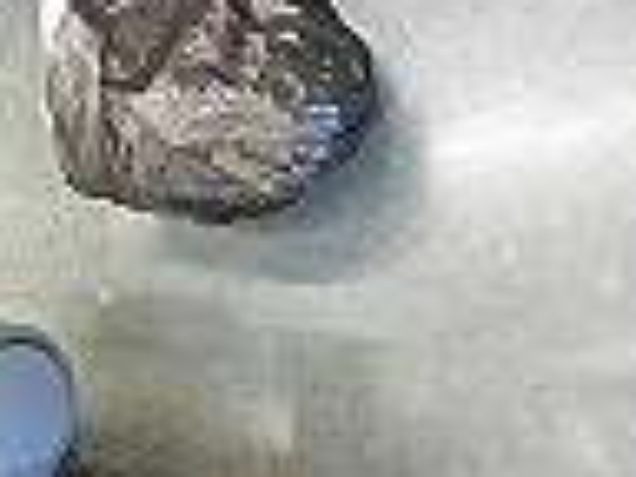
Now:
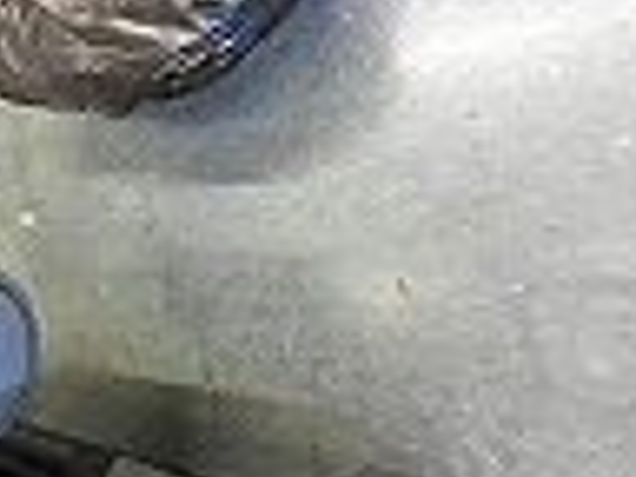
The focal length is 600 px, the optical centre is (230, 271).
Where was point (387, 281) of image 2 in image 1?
[425, 371]
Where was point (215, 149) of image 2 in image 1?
[281, 253]
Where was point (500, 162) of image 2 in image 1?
[516, 285]
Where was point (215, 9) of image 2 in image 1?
[308, 163]
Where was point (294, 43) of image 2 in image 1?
[353, 178]
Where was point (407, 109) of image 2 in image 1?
[444, 238]
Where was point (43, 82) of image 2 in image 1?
[157, 197]
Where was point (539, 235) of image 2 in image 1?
[547, 343]
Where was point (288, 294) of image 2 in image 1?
[339, 376]
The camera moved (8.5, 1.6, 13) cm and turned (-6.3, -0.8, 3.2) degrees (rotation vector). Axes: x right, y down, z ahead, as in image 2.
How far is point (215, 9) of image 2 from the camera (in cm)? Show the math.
Same point in image 1: (308, 163)
Lens distortion: small
With the camera's turn undone = (308, 163) rotated by (6.3, 0.8, -3.2) degrees = (311, 88)
Parallax in x = 311 - 215 = 96 px
Pixels from centre = 311 - 230 = 81 px
Depth = (focal length * move right - pixels from centre * move ahead) / parallax = (600 * 8.5 - 81 * 13) / 96 = (5100 - 1053) / 96 = 4047 / 96 = 42.2 cm
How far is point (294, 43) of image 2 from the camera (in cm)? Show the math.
Same point in image 1: (353, 178)
Lens distortion: small
With the camera's turn undone = (353, 178) rotated by (6.3, 0.8, -3.2) degrees = (357, 101)
Parallax in x = 357 - 294 = 63 px
Pixels from centre = 357 - 230 = 127 px
Depth = (focal length * move right - pixels from centre * move ahead) / parallax = (600 * 8.5 - 127 * 13) / 63 = (5100 - 1651) / 63 = 3449 / 63 = 54.7 cm
